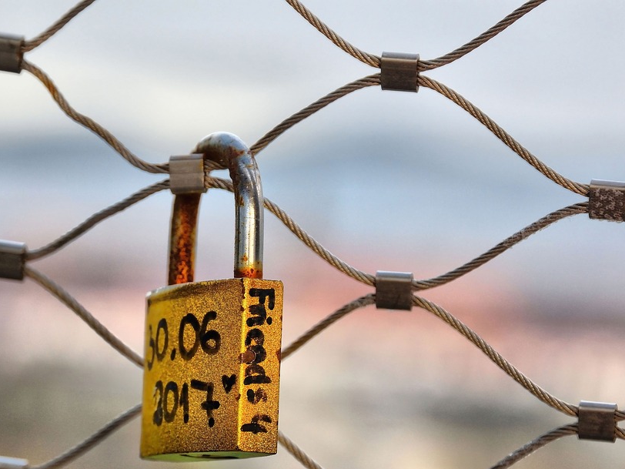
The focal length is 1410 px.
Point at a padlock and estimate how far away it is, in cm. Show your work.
Position in the image: (215, 333)
Edge pixels: (203, 457), (230, 135)
Size in the image = √((230 − 203)² + (457 − 135)²) = 323 px
Physical size ≈ 6.6 cm
Distance = focal length × physical size / size in the image = 1410 × 6.6 / 323 = 28.8 cm
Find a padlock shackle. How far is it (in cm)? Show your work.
Position in the image: (243, 211)
Edge pixels: (192, 280), (241, 140)
Size in the image = √((241 − 192)² + (280 − 140)²) = 148 px
Physical size ≈ 3.2 cm
Distance = focal length × physical size / size in the image = 1410 × 3.2 / 148 = 30.5 cm
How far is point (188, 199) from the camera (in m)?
0.323
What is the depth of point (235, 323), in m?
0.284
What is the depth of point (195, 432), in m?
0.285
